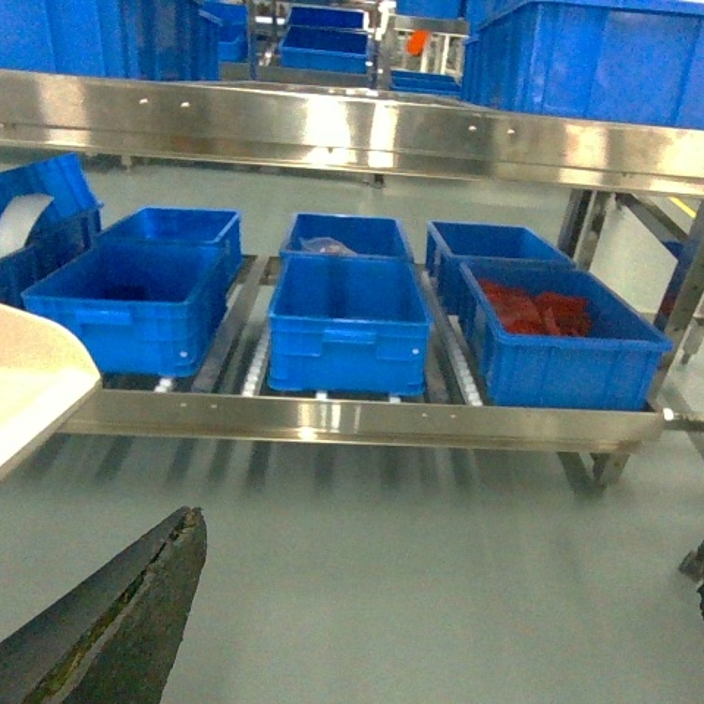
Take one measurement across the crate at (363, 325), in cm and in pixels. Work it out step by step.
True size ≈ 30.2 cm
Endpoints: (270, 322), (430, 328)
Size in pixels = sqrt((430 - 270)^2 + (328 - 322)^2) = 160 px
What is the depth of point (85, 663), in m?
0.068
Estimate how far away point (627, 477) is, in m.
1.535
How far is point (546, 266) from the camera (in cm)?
153.4
